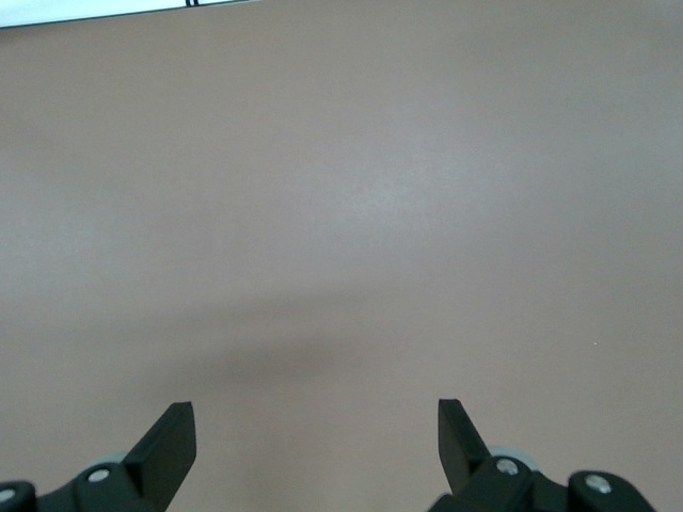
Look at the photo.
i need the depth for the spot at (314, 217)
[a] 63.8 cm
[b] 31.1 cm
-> [a]
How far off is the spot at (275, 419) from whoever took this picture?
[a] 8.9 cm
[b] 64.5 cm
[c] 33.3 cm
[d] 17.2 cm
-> [b]
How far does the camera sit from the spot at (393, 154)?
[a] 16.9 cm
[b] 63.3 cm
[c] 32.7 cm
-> [b]
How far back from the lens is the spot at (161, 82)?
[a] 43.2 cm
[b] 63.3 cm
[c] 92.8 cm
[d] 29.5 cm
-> [b]
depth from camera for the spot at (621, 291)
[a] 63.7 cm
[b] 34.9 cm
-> [a]
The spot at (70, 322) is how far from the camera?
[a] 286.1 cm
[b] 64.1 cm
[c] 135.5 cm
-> [b]
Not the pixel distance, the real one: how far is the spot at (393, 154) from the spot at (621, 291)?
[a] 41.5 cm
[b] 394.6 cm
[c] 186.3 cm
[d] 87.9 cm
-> [a]
